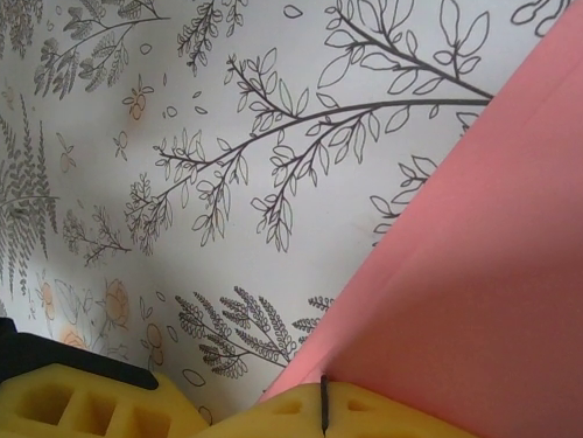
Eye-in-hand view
Question: What distance separates the paper at (x=526, y=244) from the camera in millimetres? Leave out the unit.
Answer: 63

Question: So how far away from us is point (x=521, y=150) in this picture in millimetres? Leave out the unit.
Answer: 63

Question: At what distance from the camera does point (x=8, y=226) appear in millimetres? Leave out the unit.
Answer: 253

Question: How far does point (x=355, y=202) lie from the point of view of this shot in millimetres? Leave out the unit.
Answer: 87

